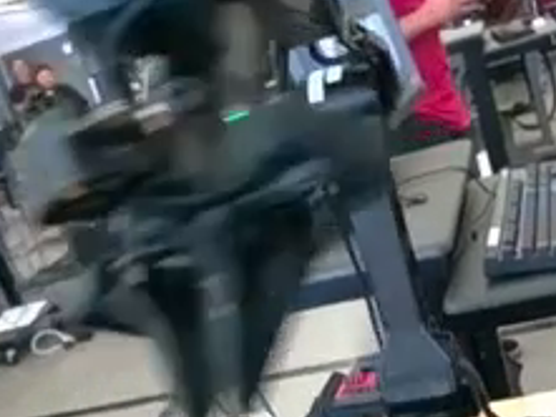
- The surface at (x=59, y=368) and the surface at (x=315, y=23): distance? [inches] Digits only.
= 152.0
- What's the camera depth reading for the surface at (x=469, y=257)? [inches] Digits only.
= 46.0
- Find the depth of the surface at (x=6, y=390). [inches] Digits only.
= 160.3
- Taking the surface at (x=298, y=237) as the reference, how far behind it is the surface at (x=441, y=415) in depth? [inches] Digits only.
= 15.4
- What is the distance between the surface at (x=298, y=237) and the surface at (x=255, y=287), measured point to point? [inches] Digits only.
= 1.1
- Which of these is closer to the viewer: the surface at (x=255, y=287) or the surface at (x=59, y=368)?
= surface at (x=255, y=287)
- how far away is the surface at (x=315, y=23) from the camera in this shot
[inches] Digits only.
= 21.8
